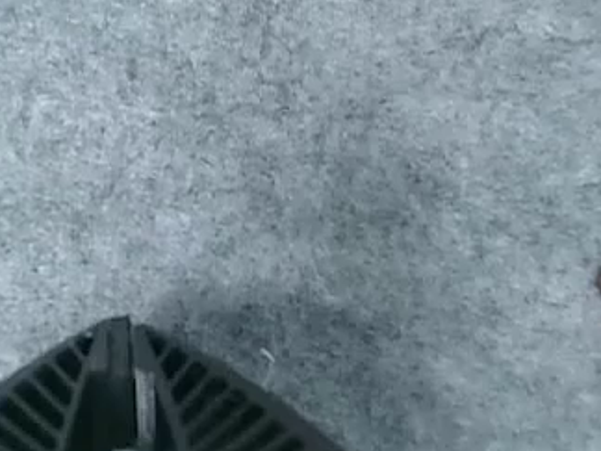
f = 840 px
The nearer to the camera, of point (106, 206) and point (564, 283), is point (106, 206).
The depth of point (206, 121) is 14.7 cm.
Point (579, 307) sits 16.1 cm from the camera.
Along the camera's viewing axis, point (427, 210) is 15.6 cm out.
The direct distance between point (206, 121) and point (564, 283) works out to 7.0 cm.
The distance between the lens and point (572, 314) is 16.0 cm.
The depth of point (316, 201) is 14.9 cm.
